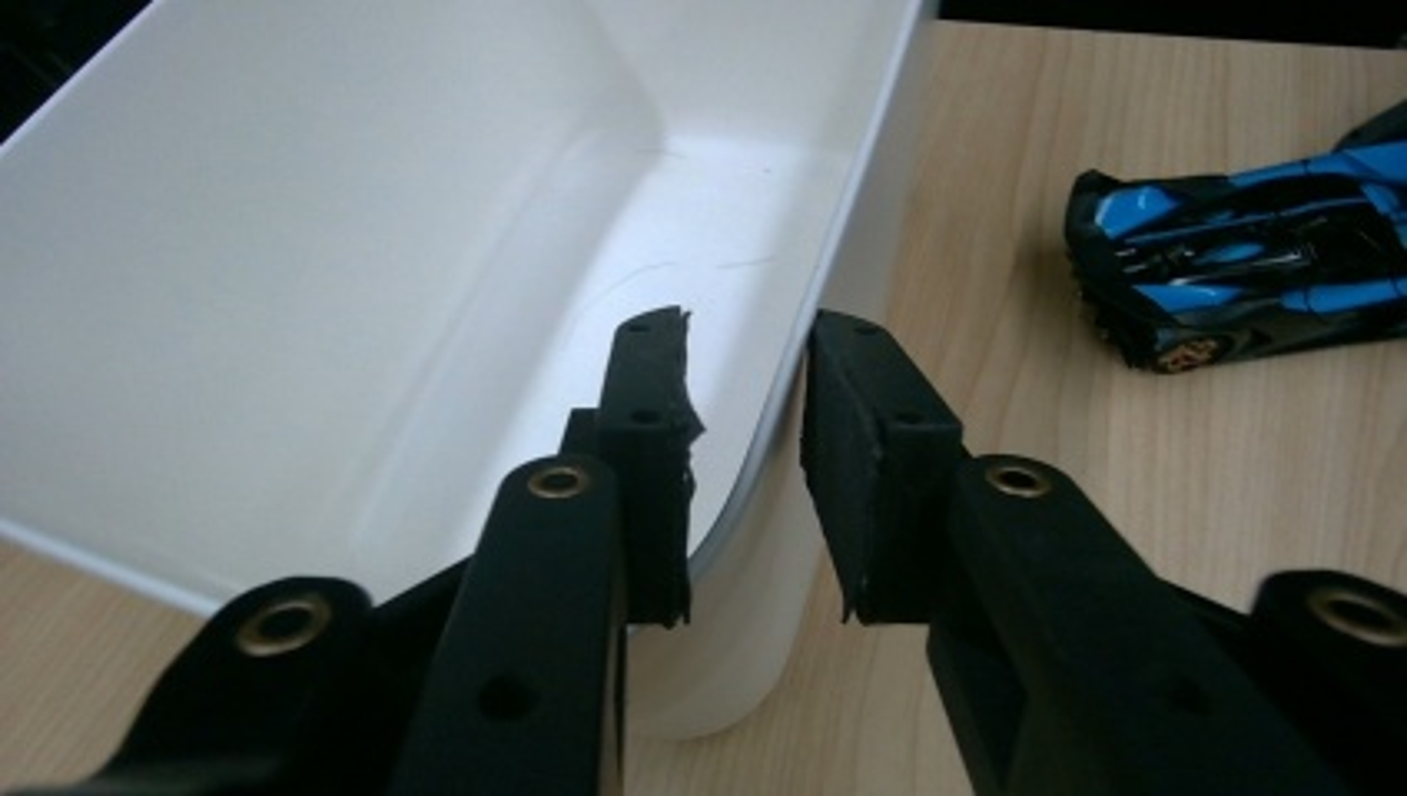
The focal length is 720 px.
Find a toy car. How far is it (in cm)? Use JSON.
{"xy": [1239, 266], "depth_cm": 22.7}
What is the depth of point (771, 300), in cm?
28.0
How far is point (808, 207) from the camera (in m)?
0.299
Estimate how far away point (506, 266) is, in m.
0.306
